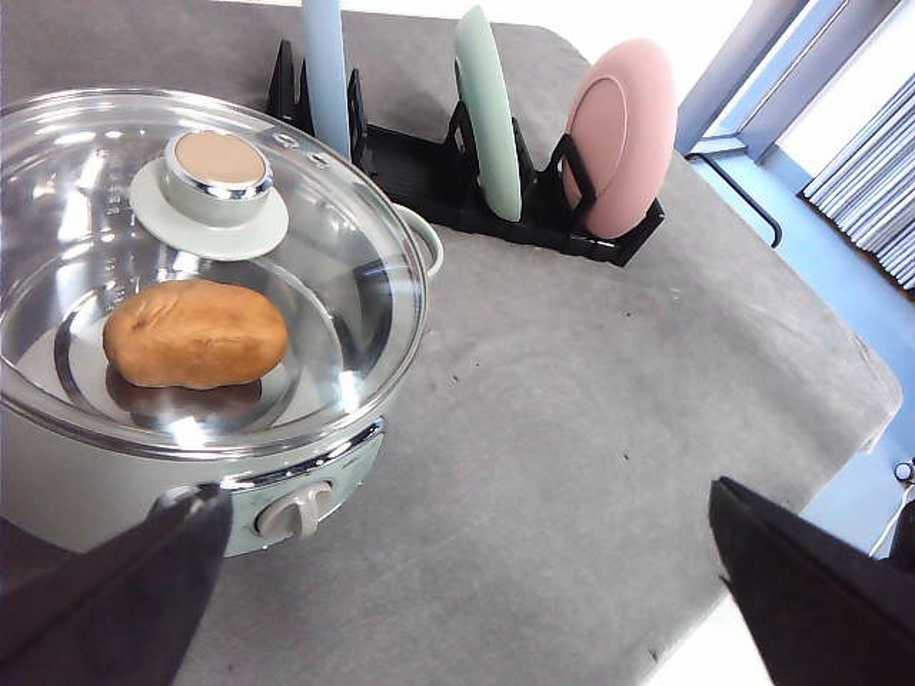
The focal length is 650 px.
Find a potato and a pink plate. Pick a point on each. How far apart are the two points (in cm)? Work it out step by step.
Potato: pixel (202, 335), depth: about 35.1 cm
Pink plate: pixel (621, 125), depth: about 63.7 cm
Offset across the image: about 35.7 cm
Depth offset = 63.7 - 35.1 = 28.6 cm
Total distance = sqrt(offset across the image^2 + depth offset^2) = sqrt(35.7^2 + 28.6^2) = 45.7 cm
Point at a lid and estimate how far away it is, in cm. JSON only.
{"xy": [345, 279], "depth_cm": 43.7}
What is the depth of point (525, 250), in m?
0.702
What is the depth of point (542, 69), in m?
1.020
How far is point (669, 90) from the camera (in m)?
0.605
